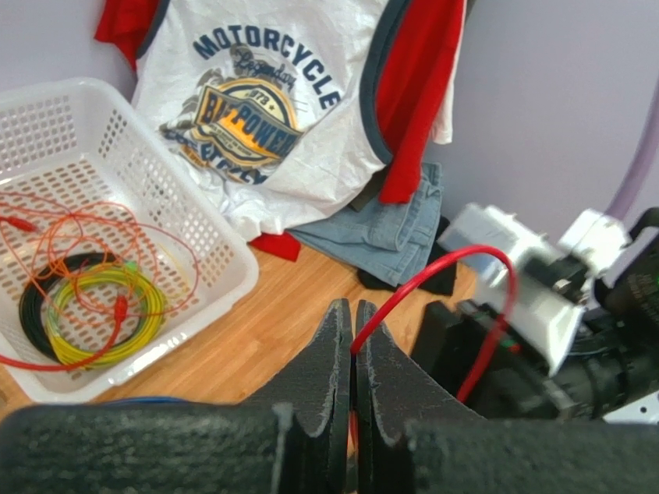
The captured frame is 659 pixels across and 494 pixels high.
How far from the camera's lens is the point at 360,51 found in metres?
0.609

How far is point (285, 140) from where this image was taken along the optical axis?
67.2 cm

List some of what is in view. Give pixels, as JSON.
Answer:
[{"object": "red cable", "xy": [402, 294]}]

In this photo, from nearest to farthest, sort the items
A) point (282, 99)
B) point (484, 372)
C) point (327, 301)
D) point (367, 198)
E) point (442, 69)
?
point (484, 372)
point (442, 69)
point (282, 99)
point (327, 301)
point (367, 198)

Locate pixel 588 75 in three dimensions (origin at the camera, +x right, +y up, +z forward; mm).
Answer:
(323, 213, 611)

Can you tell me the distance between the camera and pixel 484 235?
21.1 centimetres

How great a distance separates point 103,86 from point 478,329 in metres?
0.592

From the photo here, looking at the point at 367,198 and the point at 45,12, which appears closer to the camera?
the point at 45,12

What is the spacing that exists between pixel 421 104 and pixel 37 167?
497 mm

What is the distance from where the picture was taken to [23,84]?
64.5 cm

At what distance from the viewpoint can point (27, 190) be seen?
2.140 ft

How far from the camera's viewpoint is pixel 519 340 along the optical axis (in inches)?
9.06

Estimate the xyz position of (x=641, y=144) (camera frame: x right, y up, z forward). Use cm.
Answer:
(39.1, 12.9, 61.0)

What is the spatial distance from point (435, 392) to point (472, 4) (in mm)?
611

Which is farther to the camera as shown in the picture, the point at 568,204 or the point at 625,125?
the point at 568,204

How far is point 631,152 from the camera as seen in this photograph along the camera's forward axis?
0.632 metres

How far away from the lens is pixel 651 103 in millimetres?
588

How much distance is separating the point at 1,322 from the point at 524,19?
2.275ft
